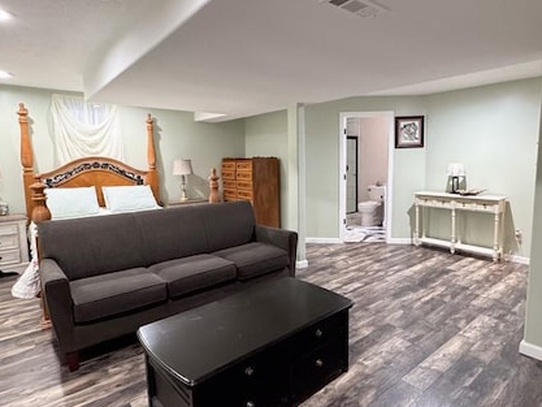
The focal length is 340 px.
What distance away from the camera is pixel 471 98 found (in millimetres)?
4408

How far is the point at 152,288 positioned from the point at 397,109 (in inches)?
167

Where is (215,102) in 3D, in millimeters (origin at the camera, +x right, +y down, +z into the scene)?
(-616, -1178, 3948)

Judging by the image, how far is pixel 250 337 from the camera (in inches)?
69.8

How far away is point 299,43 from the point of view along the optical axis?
1917mm

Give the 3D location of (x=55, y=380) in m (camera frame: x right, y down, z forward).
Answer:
(-1.36, 1.13, 2.36)

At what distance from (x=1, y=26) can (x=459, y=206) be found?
5.02m

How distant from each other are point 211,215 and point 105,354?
61.9 inches

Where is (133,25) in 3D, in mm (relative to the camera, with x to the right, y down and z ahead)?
(-903, -1198, 2343)

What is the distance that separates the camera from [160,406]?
6.30 ft

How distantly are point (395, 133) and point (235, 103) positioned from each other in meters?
2.58

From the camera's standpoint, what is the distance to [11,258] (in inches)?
176

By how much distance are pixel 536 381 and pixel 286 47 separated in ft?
8.45

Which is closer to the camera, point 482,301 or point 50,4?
point 50,4

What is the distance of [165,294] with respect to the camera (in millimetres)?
2711

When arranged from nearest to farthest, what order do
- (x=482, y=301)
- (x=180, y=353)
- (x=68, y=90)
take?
(x=180, y=353) < (x=482, y=301) < (x=68, y=90)

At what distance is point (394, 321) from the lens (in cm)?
278

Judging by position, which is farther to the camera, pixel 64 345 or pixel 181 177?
pixel 181 177

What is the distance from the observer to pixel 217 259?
10.5 ft

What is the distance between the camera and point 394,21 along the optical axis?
1.57 meters

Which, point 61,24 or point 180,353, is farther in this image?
point 61,24

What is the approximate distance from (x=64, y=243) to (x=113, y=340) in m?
0.87

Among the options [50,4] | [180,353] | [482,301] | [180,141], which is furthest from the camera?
[180,141]
